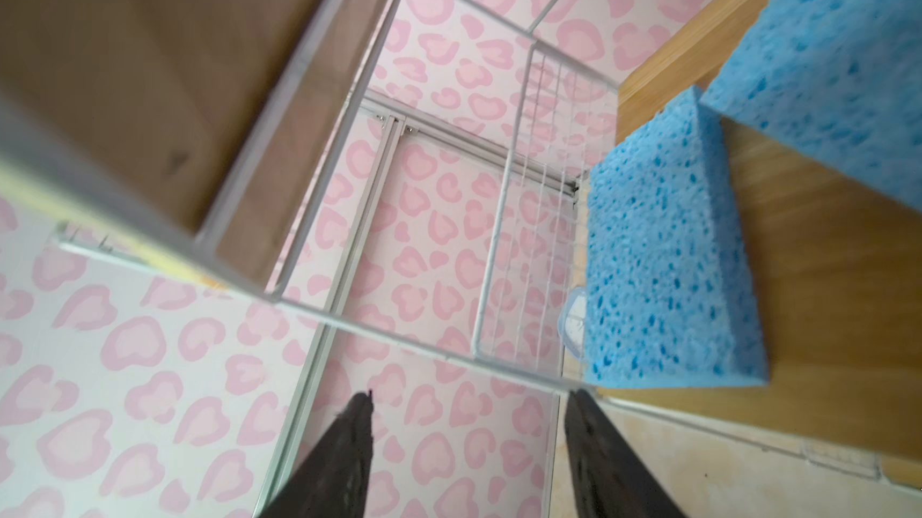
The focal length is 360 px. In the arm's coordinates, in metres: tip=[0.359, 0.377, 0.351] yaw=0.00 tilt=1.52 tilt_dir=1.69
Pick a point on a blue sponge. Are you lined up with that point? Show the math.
Blue sponge: at (671, 328)
Where the gripper would land if it went straight down: (741, 480)
Gap right in the picture ≈ 0.012 m (as if seen from straight overhead; perspective puts the point's pixel left of the landing spot)
Gap up in the picture ≈ 0.043 m
Picture right, in the arm's axes = (cos(yaw), sin(yaw)) = (cos(0.00), sin(0.00)) = (1.000, 0.000)
Picture up, in the arm's axes = (-sin(yaw), cos(yaw)) = (0.000, 1.000)
Move = gap right * picture right + gap up * picture up = 0.012 * (1.000, 0.000) + 0.043 * (0.000, 1.000) = (0.012, 0.043) m
Goal = tip + move = (0.359, 0.377) + (0.012, 0.043) = (0.371, 0.420) m
Length of the move = sqrt(0.012^2 + 0.043^2) = 0.045 m
Lined up (within 0.02 m)? 0.045 >= 0.02, so no
